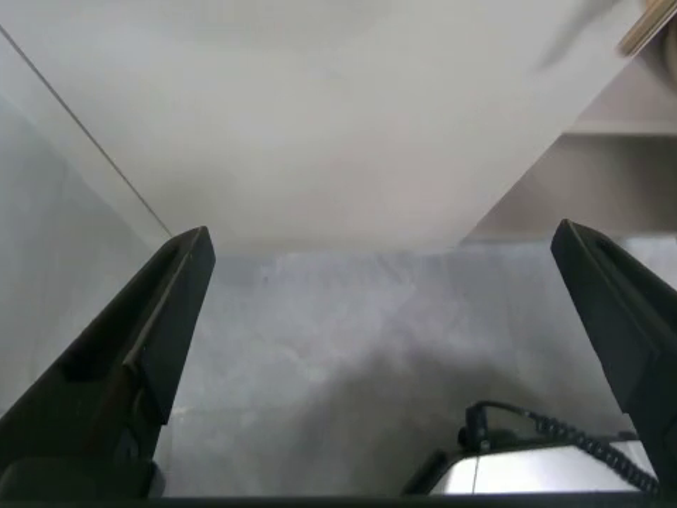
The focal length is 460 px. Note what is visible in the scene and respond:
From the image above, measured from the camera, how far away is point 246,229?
0.55m

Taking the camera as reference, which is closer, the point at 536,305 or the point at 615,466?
the point at 615,466

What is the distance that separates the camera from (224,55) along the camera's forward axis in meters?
0.27

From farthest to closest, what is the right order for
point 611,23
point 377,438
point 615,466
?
point 377,438, point 615,466, point 611,23

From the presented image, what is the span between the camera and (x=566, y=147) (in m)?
0.73

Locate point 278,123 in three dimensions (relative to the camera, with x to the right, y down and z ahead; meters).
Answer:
(-0.044, -0.098, 0.344)

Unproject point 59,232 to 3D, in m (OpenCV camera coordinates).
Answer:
(-0.224, -0.018, 0.373)

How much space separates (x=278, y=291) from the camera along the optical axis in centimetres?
75.6

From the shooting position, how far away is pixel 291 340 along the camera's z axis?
0.73 meters

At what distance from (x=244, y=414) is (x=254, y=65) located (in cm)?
56.1

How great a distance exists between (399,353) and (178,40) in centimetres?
59.4

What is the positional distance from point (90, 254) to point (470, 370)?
1.887ft

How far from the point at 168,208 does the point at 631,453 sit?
0.57 m

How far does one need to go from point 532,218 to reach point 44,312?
2.070ft

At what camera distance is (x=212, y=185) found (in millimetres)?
438

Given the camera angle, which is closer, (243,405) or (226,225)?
(226,225)

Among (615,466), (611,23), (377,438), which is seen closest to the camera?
(611,23)

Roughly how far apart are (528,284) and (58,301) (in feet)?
2.28

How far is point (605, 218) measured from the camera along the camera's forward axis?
697mm

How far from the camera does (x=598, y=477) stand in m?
0.48

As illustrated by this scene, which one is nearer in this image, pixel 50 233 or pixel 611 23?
pixel 611 23

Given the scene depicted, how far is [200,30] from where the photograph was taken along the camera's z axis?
24.5 cm

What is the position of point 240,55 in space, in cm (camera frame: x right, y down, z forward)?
(-5.6, -11.5, 26.6)
